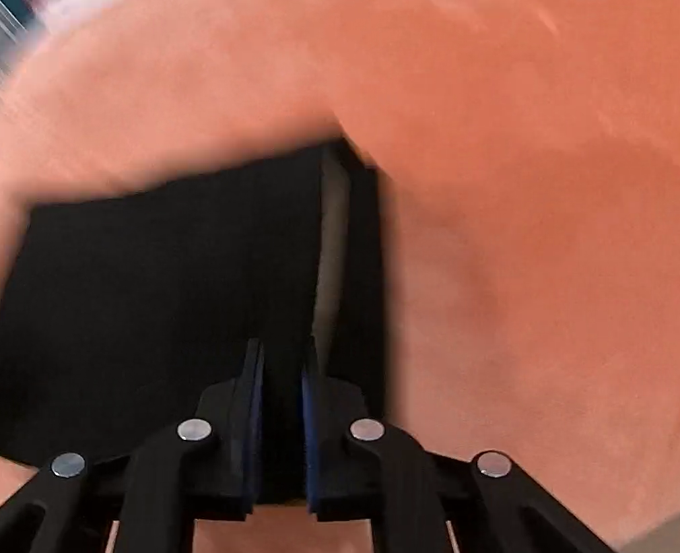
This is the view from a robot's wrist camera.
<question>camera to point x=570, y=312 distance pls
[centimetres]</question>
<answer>17.8</answer>
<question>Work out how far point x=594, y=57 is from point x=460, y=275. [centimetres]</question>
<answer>21.7</answer>
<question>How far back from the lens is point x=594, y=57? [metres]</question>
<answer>0.242</answer>
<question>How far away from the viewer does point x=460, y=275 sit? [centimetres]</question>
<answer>20.7</answer>
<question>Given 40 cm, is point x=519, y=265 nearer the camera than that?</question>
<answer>Yes</answer>
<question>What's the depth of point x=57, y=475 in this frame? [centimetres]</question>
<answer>5.9</answer>
